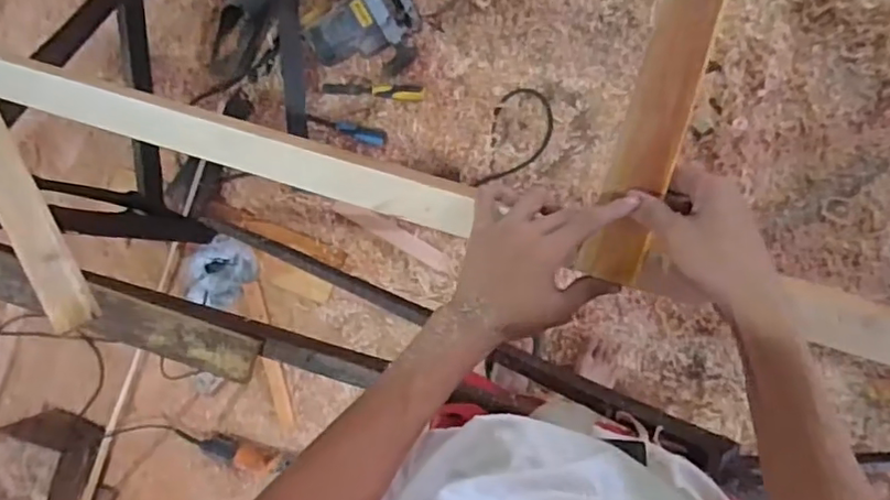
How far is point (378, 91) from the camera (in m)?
1.49
